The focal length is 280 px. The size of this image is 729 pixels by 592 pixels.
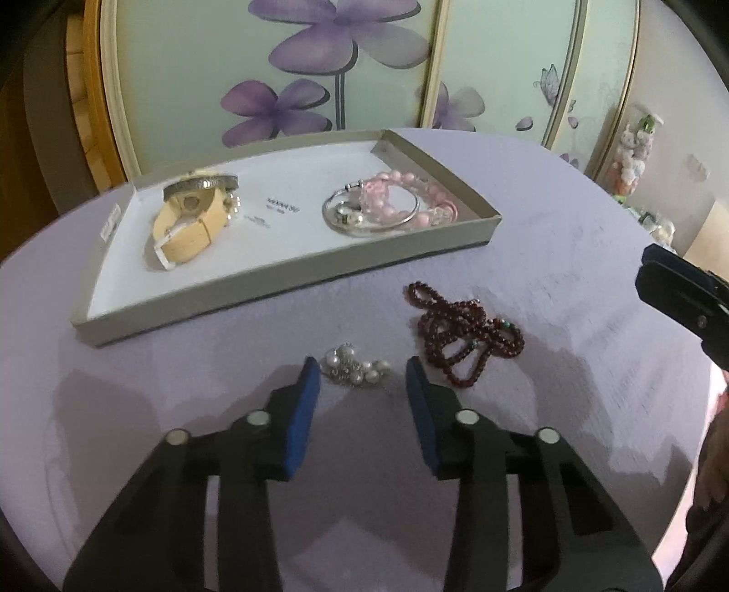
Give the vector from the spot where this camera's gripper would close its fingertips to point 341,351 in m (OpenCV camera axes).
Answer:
(-0.011, -0.008, 0.002)

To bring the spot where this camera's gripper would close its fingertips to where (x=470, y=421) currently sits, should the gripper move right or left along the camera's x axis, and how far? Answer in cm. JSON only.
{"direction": "right", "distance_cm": 3.2}

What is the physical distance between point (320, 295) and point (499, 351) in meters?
0.103

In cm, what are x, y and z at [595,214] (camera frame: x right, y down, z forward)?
(31.3, -11.1, 27.0)

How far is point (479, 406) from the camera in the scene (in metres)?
0.116

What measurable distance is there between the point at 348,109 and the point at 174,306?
71.4 cm

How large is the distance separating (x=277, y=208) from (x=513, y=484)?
23.6 cm

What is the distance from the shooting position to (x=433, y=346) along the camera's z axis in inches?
5.39

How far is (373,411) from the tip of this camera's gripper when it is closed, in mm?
22

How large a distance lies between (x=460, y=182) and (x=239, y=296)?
0.195m

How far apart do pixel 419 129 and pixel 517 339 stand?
38.9 centimetres

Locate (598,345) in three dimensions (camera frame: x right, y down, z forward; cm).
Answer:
(15.7, 3.3, 13.7)

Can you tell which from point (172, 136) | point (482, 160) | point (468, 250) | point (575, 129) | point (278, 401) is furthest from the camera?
point (575, 129)

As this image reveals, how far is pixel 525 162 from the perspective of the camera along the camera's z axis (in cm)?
36.0

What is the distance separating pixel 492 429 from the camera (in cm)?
6.9

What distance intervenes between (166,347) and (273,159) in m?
0.221

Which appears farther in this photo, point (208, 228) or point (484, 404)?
point (208, 228)

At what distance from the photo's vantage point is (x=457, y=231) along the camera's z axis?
0.565ft

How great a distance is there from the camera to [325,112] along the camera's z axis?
610 millimetres

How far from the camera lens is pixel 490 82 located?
27.12 inches

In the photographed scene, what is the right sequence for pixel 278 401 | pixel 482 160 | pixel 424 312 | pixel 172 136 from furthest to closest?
pixel 172 136 → pixel 482 160 → pixel 424 312 → pixel 278 401

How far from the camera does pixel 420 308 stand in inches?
6.12

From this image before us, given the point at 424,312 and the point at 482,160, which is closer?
the point at 424,312

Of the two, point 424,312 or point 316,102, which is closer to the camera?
point 424,312

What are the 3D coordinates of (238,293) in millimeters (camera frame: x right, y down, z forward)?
(-67, -1, 140)

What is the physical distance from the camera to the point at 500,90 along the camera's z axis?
28.58 inches

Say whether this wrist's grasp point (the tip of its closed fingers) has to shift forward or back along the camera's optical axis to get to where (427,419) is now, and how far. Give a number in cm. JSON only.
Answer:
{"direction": "back", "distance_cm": 4.8}
